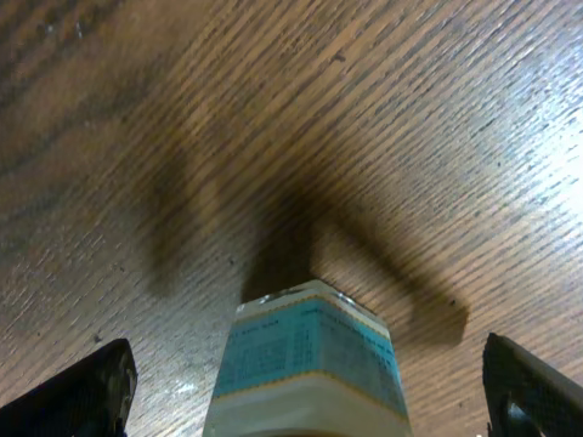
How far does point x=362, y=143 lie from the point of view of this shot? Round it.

About 8 cm

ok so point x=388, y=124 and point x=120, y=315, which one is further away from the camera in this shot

Point x=120, y=315

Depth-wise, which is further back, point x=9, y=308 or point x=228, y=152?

Point x=9, y=308

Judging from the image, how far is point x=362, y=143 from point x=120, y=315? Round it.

About 8 cm

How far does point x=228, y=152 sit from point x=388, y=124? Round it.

About 3 cm

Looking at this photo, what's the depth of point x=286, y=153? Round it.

About 8 cm

